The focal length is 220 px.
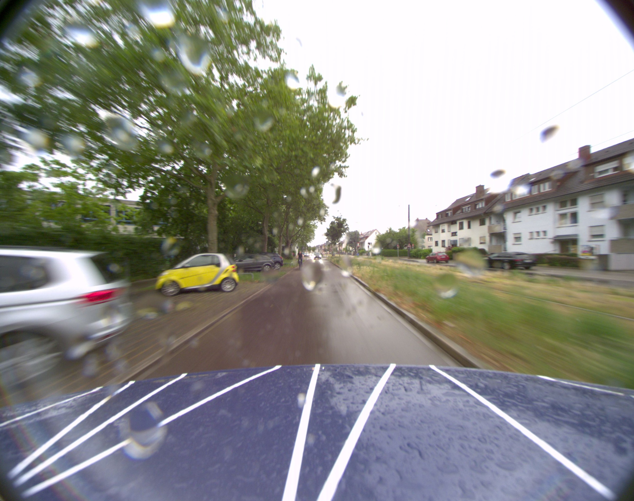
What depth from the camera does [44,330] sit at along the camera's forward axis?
261 cm

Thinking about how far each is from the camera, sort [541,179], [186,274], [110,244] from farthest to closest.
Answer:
[541,179]
[110,244]
[186,274]

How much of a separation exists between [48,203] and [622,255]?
46.8 meters

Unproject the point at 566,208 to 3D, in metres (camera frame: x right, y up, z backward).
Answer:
(25.05, 4.49, -22.51)

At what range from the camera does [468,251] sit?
104 ft

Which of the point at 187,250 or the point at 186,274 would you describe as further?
the point at 187,250

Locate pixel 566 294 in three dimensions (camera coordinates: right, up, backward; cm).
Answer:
(966, -161, -867)

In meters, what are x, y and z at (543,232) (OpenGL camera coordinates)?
(24.83, 2.30, -24.59)

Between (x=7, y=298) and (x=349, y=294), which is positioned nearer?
(x=7, y=298)

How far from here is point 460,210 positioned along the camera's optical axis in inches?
1592

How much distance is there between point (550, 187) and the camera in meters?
25.3

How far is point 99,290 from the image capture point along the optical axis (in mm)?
3027

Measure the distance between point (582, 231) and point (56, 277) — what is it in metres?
33.6

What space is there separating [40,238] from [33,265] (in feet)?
26.0

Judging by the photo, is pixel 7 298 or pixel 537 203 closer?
pixel 7 298

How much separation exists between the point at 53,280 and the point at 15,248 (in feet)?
23.5

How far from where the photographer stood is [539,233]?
2505 cm

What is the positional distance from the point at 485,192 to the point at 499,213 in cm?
897

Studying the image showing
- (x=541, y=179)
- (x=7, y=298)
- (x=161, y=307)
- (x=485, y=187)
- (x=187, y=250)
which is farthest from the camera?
(x=485, y=187)

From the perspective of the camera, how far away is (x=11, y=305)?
8.28 ft

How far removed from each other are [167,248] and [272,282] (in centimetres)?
739

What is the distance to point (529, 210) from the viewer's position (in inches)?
1029

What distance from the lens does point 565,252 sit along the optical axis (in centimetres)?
2285
